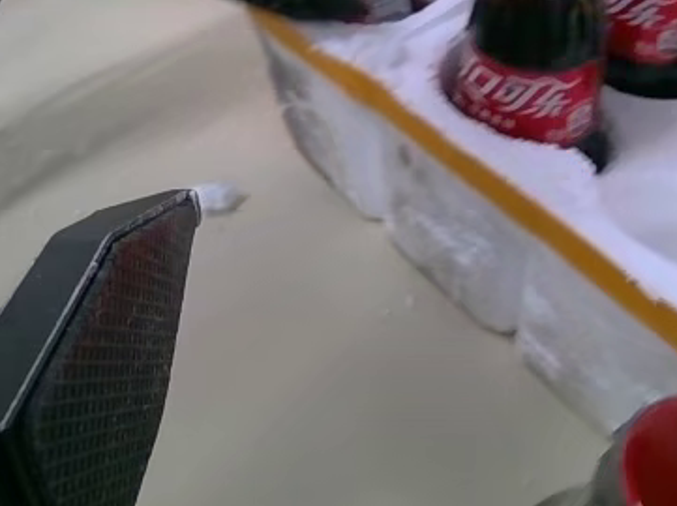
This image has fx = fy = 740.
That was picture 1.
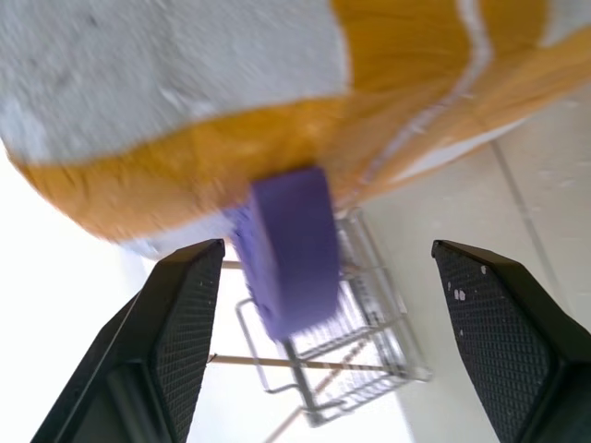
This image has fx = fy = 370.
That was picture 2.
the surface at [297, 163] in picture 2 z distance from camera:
9 cm
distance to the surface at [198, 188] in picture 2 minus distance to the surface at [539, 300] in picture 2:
2 cm
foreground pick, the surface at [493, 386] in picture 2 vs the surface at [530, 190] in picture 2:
the surface at [493, 386] in picture 2
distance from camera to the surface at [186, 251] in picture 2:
8 cm
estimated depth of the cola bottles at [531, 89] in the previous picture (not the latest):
24 cm
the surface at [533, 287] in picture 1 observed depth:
25 cm
